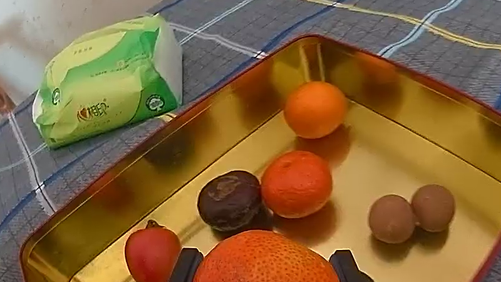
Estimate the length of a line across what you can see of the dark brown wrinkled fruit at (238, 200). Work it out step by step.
Physical span: about 3.7 cm
Edges: (197, 205), (261, 198)
Span in the image = sqrt((261 - 197)^2 + (205 - 198)^2) = 64 px
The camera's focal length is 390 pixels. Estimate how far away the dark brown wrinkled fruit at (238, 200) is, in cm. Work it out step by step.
Distance = focal length * physical span / span in the image = 390 * 3.7 / 64 = 22.5 cm
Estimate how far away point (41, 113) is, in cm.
30.4
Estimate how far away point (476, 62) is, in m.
0.269
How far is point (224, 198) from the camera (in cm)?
20.9
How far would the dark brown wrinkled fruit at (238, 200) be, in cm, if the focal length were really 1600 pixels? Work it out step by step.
Distance = focal length * physical span / span in the image = 1600 * 3.7 / 64 = 92.5 cm
